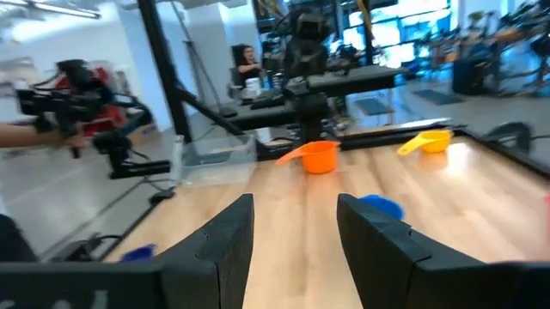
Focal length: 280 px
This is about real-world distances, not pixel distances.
1. What's the distance between the spot at pixel (436, 83) and the spot at pixel (284, 48)?
5.52 m
2. How far back from the lens is the spot at pixel (225, 63)?
5.35 m
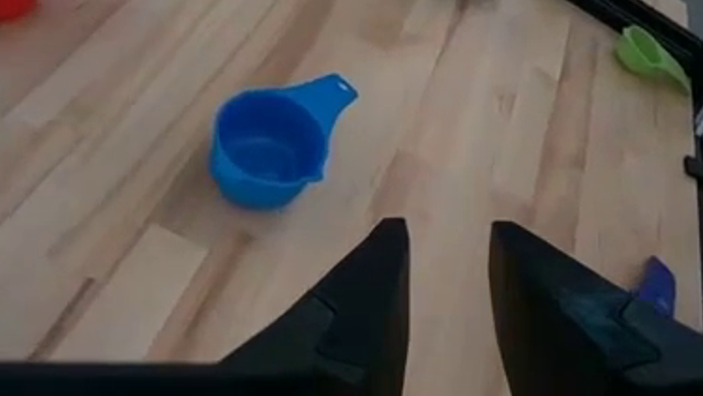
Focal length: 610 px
3. What's the distance between the spot at pixel (229, 194) and the spot at pixel (675, 141)?
0.54 m
4. How far back from the lens is the spot at pixel (229, 194)?
0.44 m
